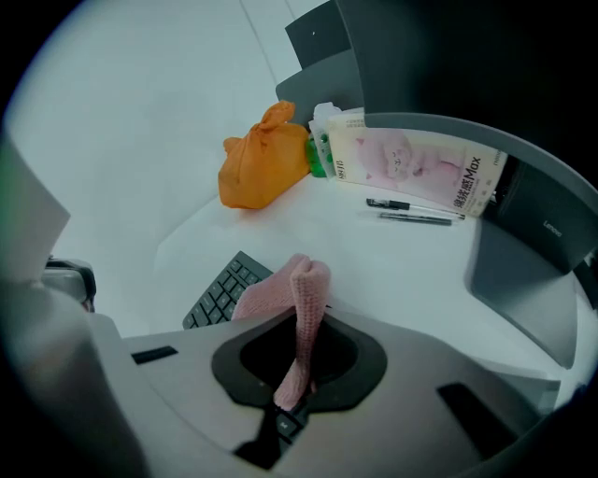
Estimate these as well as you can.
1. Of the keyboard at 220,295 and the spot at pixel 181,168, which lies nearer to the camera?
keyboard at 220,295
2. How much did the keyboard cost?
I can't tell from the photo.
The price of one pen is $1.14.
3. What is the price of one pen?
$1.14
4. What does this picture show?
It shows a gripper with pink knitted fabric over a white desk that holds a keyboard, an orange bag, pens and a printed package.
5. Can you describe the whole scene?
A white desk is seen through a wide-angle camera, with a gripper in the foreground and a piece of pink knitted fabric near its middle. A dark keyboard is partly hidden behind the gripper, and a tied orange bag, a package with a pink picture and some dark pens are farther back. Dark equipment stands along the right side, and the wall behind is pale.
